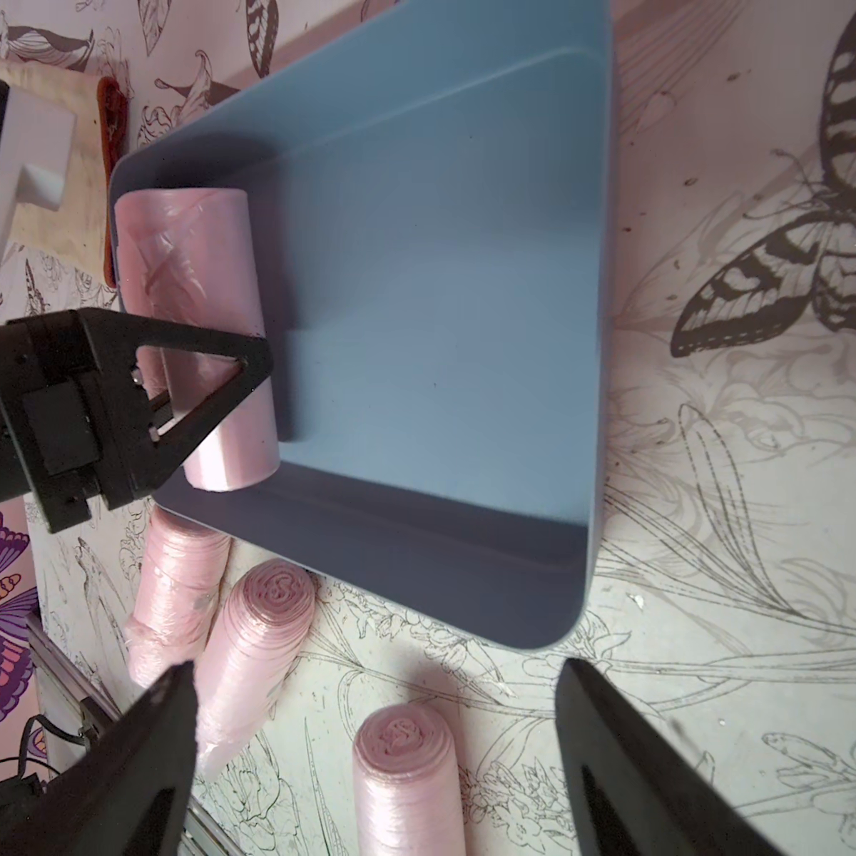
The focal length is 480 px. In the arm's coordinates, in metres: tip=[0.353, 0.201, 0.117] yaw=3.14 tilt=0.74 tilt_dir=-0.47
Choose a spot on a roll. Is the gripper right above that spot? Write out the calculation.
Roll: at (186, 260)
Going straight down, the gripper lands at: (564, 530)
Offset right in the picture ≈ -0.163 m
Offset up in the picture ≈ 0.099 m
Picture right, in the arm's axes = (cos(yaw), sin(yaw)) = (cos(3.14), sin(3.14)) = (-1.000, 0.002)
Picture up, in the arm's axes = (-sin(yaw), cos(yaw)) = (-0.002, -1.000)
Move = offset right × picture right + offset up × picture up = -0.163 × (-1.000, 0.002) + 0.099 × (-0.002, -1.000) = (0.163, -0.099) m
New position = tip + move = (0.353, 0.201) + (0.163, -0.099) = (0.516, 0.102) m
Distance to move = √(0.163² + (-0.099)²) = 0.191 m
Lined up (within 0.02 m)? 0.191 ≥ 0.02, so no
